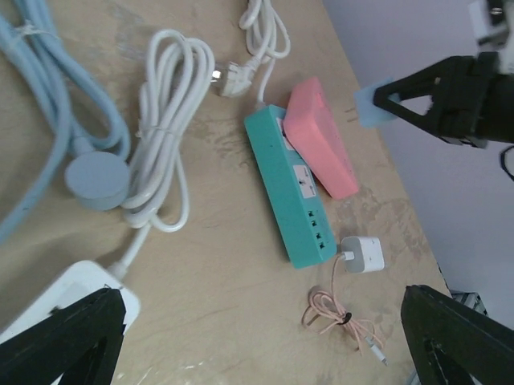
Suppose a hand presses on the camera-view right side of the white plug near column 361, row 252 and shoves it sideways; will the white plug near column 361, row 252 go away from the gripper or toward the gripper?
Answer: toward the gripper
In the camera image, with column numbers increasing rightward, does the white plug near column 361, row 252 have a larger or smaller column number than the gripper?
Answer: larger
